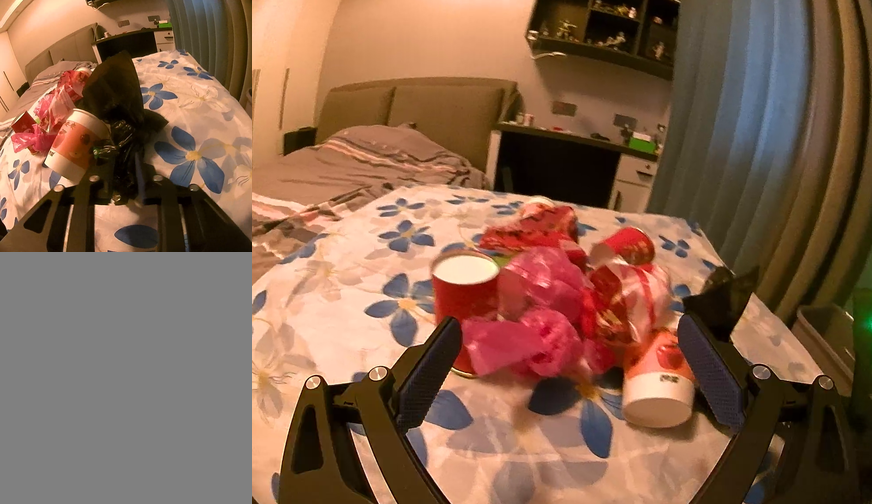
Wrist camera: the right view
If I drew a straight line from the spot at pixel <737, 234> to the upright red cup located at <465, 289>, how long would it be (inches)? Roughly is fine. My estimate is 30in.
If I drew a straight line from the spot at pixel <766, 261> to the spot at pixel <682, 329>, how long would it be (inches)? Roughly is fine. My estimate is 25in.
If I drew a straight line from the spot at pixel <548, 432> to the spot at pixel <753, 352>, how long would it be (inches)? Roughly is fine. My estimate is 11in.
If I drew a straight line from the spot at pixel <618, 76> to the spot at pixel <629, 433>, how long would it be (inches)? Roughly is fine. My estimate is 82in.
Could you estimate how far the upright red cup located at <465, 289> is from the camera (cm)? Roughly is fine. Maybe 17cm.
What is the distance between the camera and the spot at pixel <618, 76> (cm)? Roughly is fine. I'd say 164cm.
